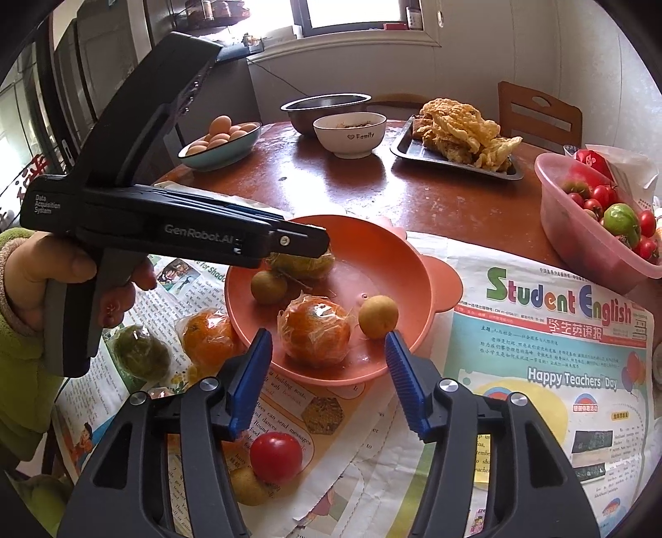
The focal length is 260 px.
Question: farther from camera: the spot at <263, 199> than the spot at <516, 347>?
Answer: Yes.

Question: When you look at this picture and think about how far things are from the camera, which would you say is nearer, the spot at <314, 73> or the spot at <386, 425>?
Answer: The spot at <386, 425>.

Question: Between the spot at <386, 425> and the spot at <318, 314>, what's the distance?
Answer: 7.7 cm.

Question: Quick sanity check: the spot at <303, 120> more than 90 cm out from the camera?
Answer: No.

Question: does the spot at <476, 419> sit closer to the lens than the spot at <318, 314> does
Answer: Yes.

Question: How far do you reckon the spot at <476, 419> is from the spot at <516, 347>?
Answer: 12.2 cm.

